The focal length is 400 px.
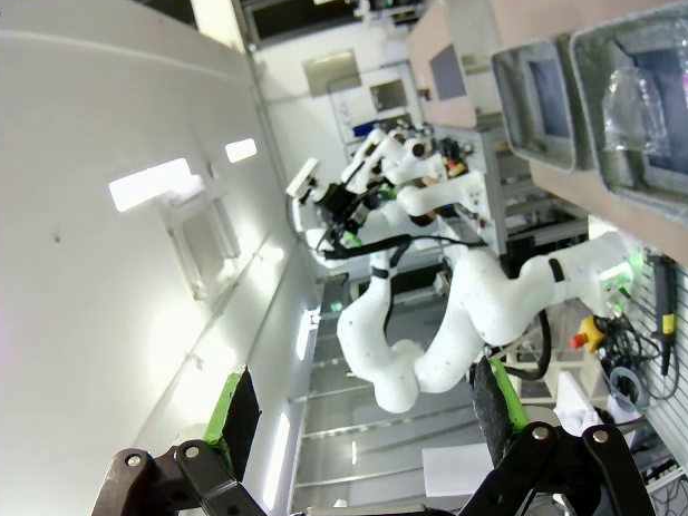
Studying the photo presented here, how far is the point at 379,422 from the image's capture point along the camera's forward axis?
12.487 feet

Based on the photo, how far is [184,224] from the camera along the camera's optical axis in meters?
2.81

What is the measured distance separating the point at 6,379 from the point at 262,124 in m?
5.24

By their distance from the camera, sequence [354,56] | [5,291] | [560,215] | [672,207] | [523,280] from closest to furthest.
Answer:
[672,207] → [523,280] → [5,291] → [560,215] → [354,56]

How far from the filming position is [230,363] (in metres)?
2.87

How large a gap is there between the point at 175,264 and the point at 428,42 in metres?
2.07

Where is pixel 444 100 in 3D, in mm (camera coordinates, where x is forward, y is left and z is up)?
(2033, -535, 841)

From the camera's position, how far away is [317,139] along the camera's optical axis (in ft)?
20.05

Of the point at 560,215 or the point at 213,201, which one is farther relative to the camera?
the point at 213,201

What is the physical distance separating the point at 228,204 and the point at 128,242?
5.567ft

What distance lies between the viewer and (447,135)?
88.11 inches

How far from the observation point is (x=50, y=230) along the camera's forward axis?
1.50m

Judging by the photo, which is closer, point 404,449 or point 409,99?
point 404,449

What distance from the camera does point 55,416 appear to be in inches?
49.13

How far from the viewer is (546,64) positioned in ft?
2.11

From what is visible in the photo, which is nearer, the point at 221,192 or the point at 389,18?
the point at 221,192

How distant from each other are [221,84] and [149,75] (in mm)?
1765

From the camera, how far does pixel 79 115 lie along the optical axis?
6.001 ft

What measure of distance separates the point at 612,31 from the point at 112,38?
9.611 ft

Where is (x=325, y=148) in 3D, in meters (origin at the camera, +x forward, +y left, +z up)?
(6.152, 0.291, 1.685)

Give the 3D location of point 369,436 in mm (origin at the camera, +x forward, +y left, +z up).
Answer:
(3714, -251, -1732)

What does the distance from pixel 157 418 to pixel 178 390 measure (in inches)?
10.62

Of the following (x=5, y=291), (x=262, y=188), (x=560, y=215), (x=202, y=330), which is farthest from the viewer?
(x=262, y=188)
